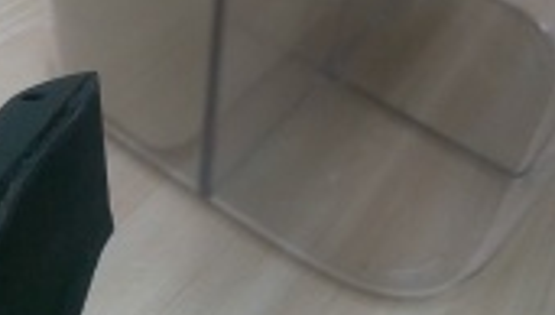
Say the depth of the spot at pixel (436, 108).
A. 9.2 inches
B. 43.8 inches
C. 4.2 inches
D. 20.0 inches
A.
The spot at pixel (137, 147) vs the spot at pixel (4, 290): is the first one farther from the camera?
A. No
B. Yes
B.
Which has the larger distance to the camera, the spot at pixel (527, 170) or the spot at pixel (24, 290)?
A. the spot at pixel (24, 290)
B. the spot at pixel (527, 170)
B.
